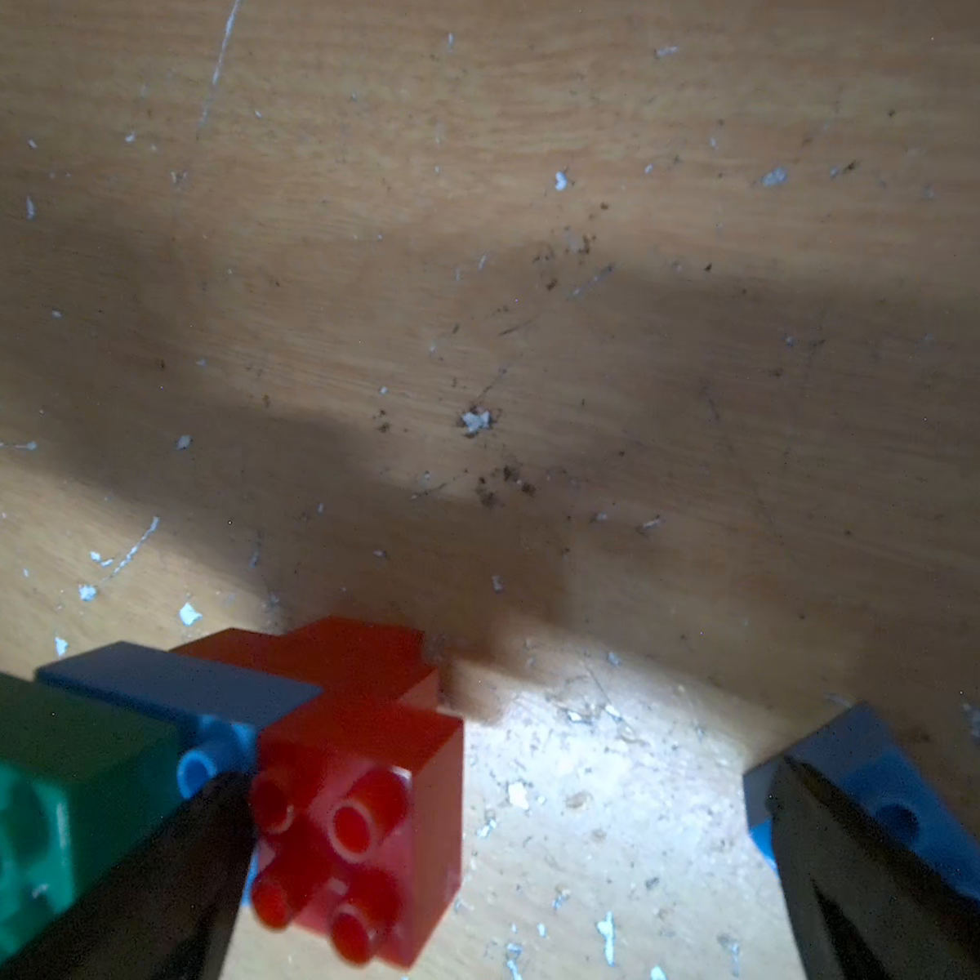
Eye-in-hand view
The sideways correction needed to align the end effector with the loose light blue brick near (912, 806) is 68 mm right.
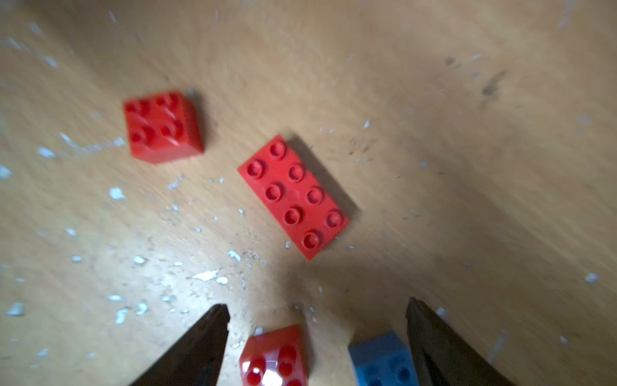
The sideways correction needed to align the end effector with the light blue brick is 37 mm right.
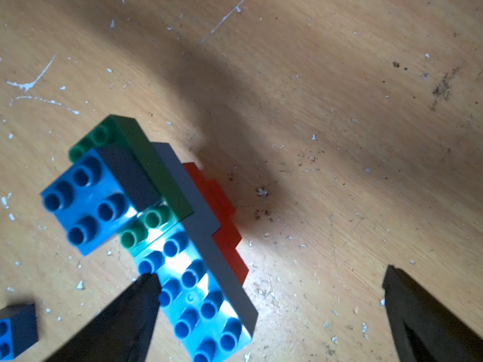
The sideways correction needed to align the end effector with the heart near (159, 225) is 50 mm left.
